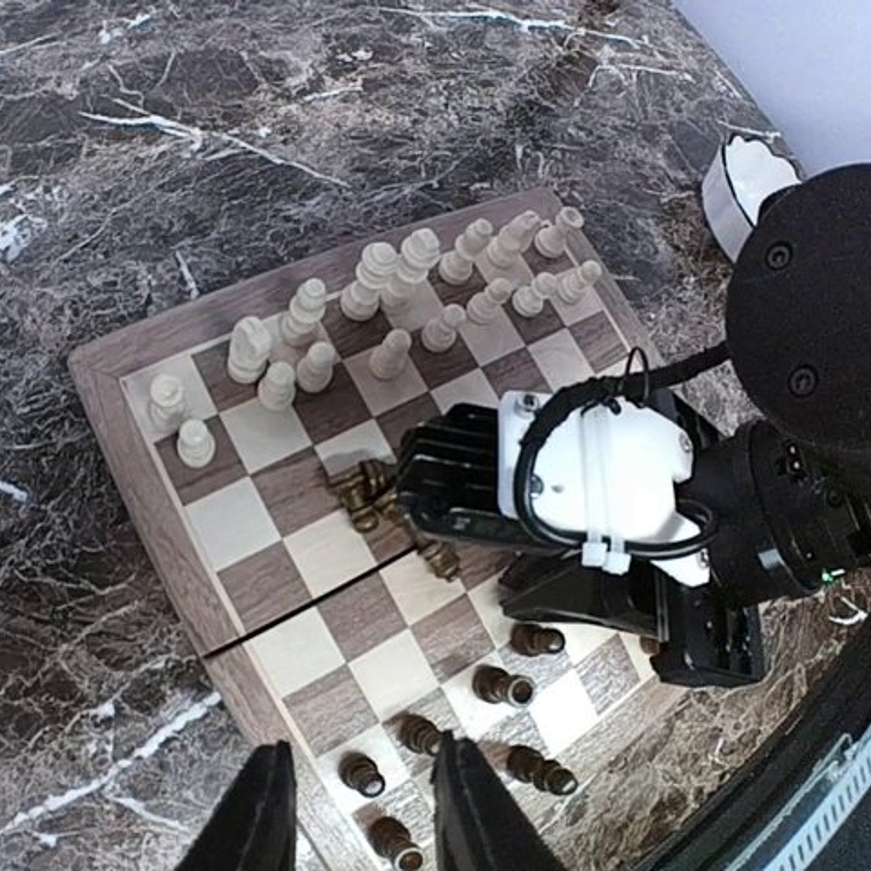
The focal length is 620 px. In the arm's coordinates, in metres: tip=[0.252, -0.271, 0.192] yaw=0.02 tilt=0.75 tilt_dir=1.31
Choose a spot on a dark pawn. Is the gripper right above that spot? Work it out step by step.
Dark pawn: pixel (530, 766)
Where the gripper would land: (265, 684)
Gap right in the image: about 0.110 m
Gap up in the image: about -0.042 m
Image right, in the arm's axes = (cos(yaw), sin(yaw)) = (cos(0.02), sin(0.02)) = (1.000, 0.020)
Image up, in the arm's axes = (-sin(yaw), cos(yaw)) = (-0.020, 1.000)
Move = gap right * image right + gap up * image up = 0.110 * (1.000, 0.020) + (-0.042) * (-0.020, 1.000) = (0.111, -0.040) m
New position = tip + move = (0.252, -0.271) + (0.111, -0.040) = (0.363, -0.311) m
Distance to move = sqrt(0.111^2 + (-0.040)^2) = 0.118 m
Lined up (within 0.02 m)? 0.118 >= 0.02, so no
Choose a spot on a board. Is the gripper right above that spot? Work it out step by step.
Board: pixel (323, 626)
Where the gripper would land: (265, 684)
Gap right in the image: about 0.023 m
Gap up in the image: about 0.024 m
Image right, in the arm's axes = (cos(yaw), sin(yaw)) = (cos(0.02), sin(0.02)) = (1.000, 0.020)
Image up, in the arm's axes = (-sin(yaw), cos(yaw)) = (-0.020, 1.000)
Move = gap right * image right + gap up * image up = 0.023 * (1.000, 0.020) + 0.024 * (-0.020, 1.000) = (0.023, 0.024) m
New position = tip + move = (0.252, -0.271) + (0.023, 0.024) = (0.275, -0.247) m
Distance to move = sqrt(0.023^2 + 0.024^2) = 0.033 m
Lined up (within 0.02 m)? 0.033 >= 0.02, so no
